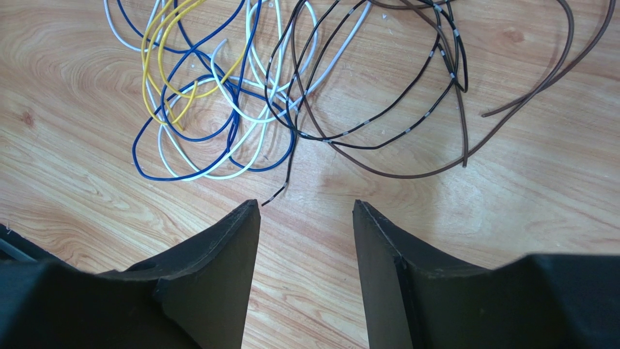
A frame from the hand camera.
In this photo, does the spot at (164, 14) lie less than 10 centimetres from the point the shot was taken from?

no

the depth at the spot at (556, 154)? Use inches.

5.9

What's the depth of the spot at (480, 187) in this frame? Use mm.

163

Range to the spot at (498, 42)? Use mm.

152

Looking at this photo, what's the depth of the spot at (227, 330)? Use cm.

9.4

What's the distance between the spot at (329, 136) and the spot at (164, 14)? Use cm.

14.6

